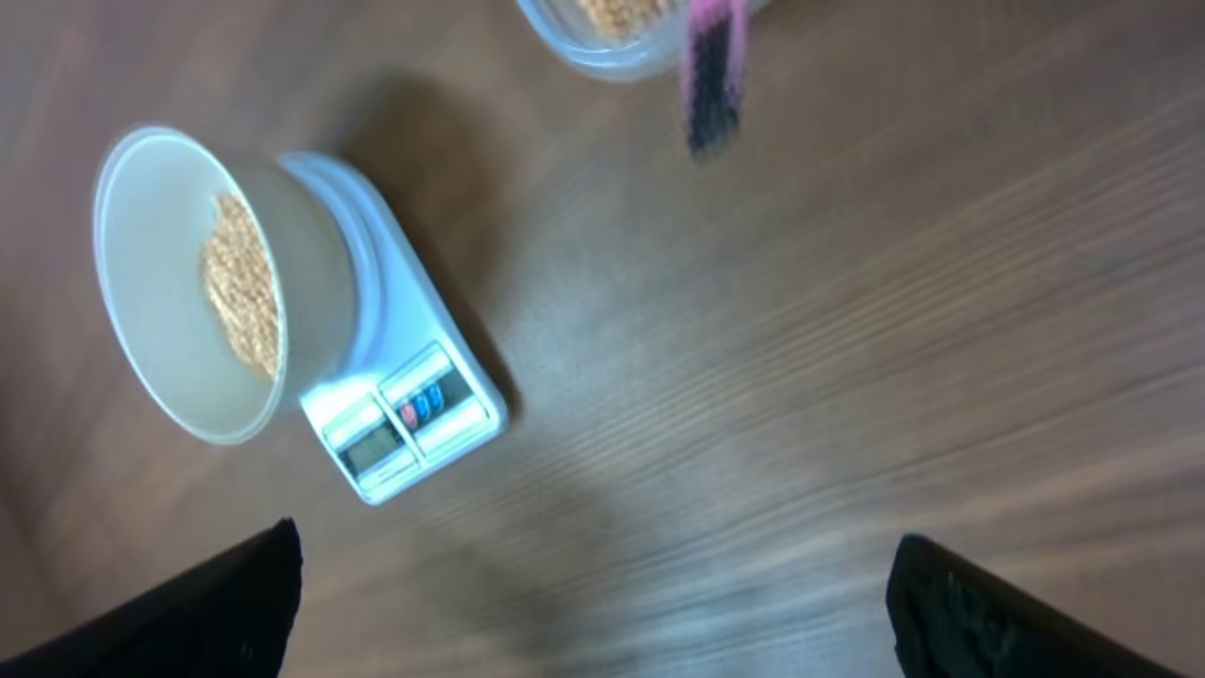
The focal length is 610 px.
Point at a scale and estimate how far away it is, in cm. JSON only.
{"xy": [407, 407], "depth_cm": 38.3}
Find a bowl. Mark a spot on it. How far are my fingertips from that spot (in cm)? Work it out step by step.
Where the fingertips would meet: pixel (595, 562), depth ≈ 9.5 cm
Bowl: pixel (164, 177), depth ≈ 34.6 cm
Forward = object depth - fingertip depth = 34.6 - 9.5 = 25.1 cm
Right of the fingertips ≈ -24.7 cm
Down from the fingertips ≈ -12.6 cm
Distance = sqrt(forward^2 + right^2 + down^2) = sqrt(25.1^2 + (-24.7)^2 + (-12.6)^2) = 37.4 cm
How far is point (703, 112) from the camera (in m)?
0.158
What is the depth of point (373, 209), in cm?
35.7
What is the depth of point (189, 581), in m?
0.073
